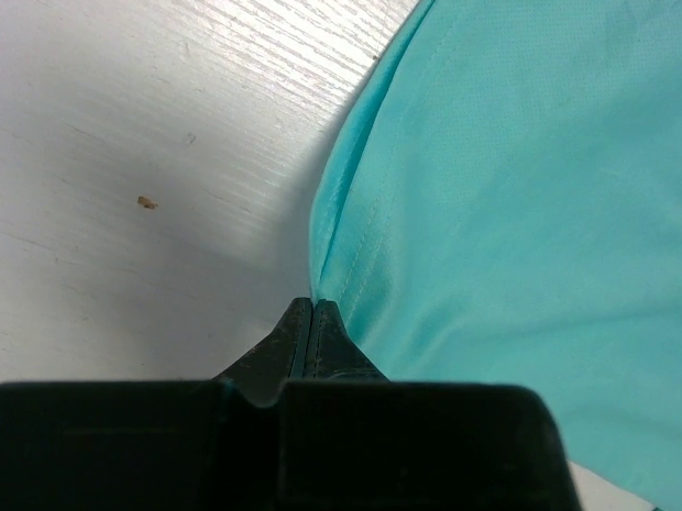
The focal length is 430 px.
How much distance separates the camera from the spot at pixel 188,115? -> Approximately 15 cm.
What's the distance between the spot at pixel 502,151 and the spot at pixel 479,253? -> Approximately 5 cm.
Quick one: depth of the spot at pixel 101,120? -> Approximately 15 cm.
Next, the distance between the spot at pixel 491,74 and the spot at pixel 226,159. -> Approximately 11 cm.
